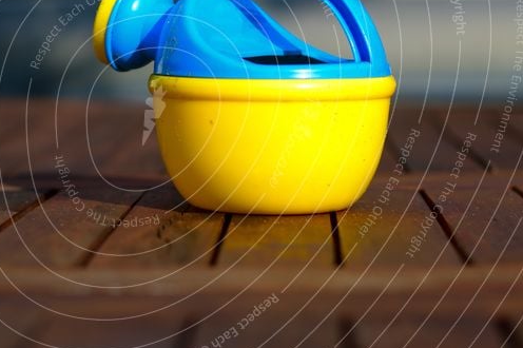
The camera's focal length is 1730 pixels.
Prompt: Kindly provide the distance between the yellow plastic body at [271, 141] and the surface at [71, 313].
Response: 145 millimeters

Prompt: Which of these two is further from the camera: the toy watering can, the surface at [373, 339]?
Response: The toy watering can

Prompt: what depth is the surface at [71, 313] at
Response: 680 millimeters

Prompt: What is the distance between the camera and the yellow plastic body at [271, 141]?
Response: 775 millimeters

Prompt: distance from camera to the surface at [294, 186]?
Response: 786 millimeters

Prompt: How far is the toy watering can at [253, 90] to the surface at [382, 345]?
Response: 160 millimeters

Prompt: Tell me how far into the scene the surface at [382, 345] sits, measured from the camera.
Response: 651 millimeters

